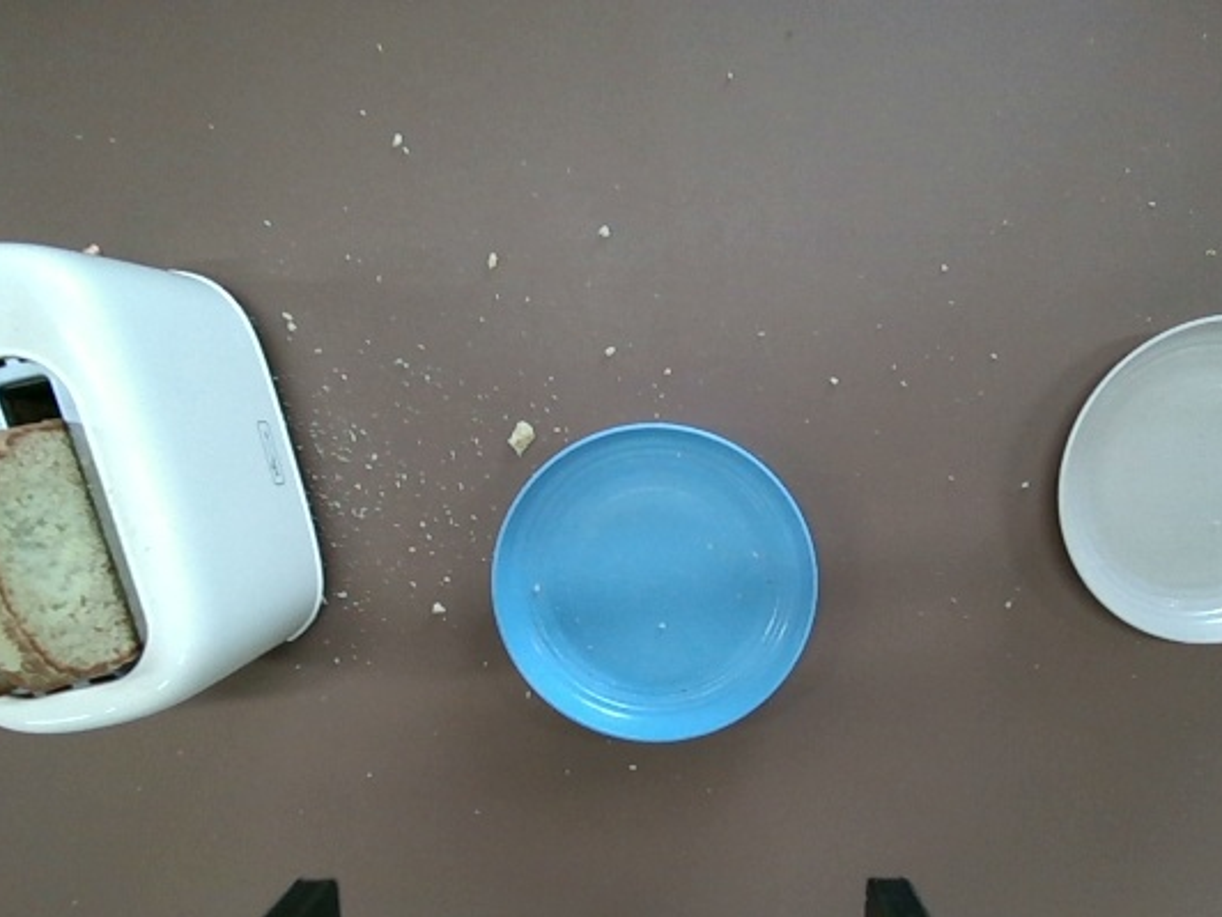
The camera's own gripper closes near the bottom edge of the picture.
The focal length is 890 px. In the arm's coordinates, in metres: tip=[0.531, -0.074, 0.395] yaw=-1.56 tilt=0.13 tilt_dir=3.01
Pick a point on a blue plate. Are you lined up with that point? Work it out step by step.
Blue plate: at (651, 564)
Going straight down, the gripper lands at: (658, 525)
Error right in the picture ≈ -0.005 m
Error up in the picture ≈ -0.024 m
Picture right, in the arm's axes = (cos(yaw), sin(yaw)) = (cos(-1.56), sin(-1.56)) = (0.011, -1.000)
Picture up, in the arm's axes = (-sin(yaw), cos(yaw)) = (1.000, 0.011)
Move = error right · picture right + error up · picture up = -0.005 · (0.011, -1.000) + (-0.024) · (1.000, 0.011) = (-0.024, 0.005) m
Target = tip + move = (0.531, -0.074) + (-0.024, 0.005) = (0.507, -0.069) m
Length of the move = √((-0.024)² + 0.005²) = 0.025 m
Lined up (within 0.02 m)? 0.025 ≥ 0.02, so no
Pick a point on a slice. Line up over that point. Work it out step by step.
Slice: at (14, 529)
Going straight down, the gripper lands at: (658, 525)
Error right in the picture ≈ -0.267 m
Error up in the picture ≈ 0.035 m
Picture right, in the arm's axes = (cos(yaw), sin(yaw)) = (cos(-1.56), sin(-1.56)) = (0.011, -1.000)
Picture up, in the arm's axes = (-sin(yaw), cos(yaw)) = (1.000, 0.011)
Move = error right · picture right + error up · picture up = -0.267 · (0.011, -1.000) + 0.035 · (1.000, 0.011) = (0.032, 0.267) m
Target = tip + move = (0.531, -0.074) + (0.032, 0.267) = (0.563, 0.193) m
Length of the move = √(0.032² + 0.267²) = 0.269 m
Lined up already (within 0.02 m)? 0.269 ≥ 0.02, so no
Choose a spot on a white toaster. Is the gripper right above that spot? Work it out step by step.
White toaster: at (35, 332)
Going straight down, the gripper lands at: (658, 525)
Error right in the picture ≈ -0.263 m
Error up in the picture ≈ 0.117 m
Picture right, in the arm's axes = (cos(yaw), sin(yaw)) = (cos(-1.56), sin(-1.56)) = (0.011, -1.000)
Picture up, in the arm's axes = (-sin(yaw), cos(yaw)) = (1.000, 0.011)
Move = error right · picture right + error up · picture up = -0.263 · (0.011, -1.000) + 0.117 · (1.000, 0.011) = (0.114, 0.264) m
Target = tip + move = (0.531, -0.074) + (0.114, 0.264) = (0.645, 0.190) m
Length of the move = √(0.114² + 0.264²) = 0.288 m
Lined up (within 0.02 m)? 0.288 ≥ 0.02, so no
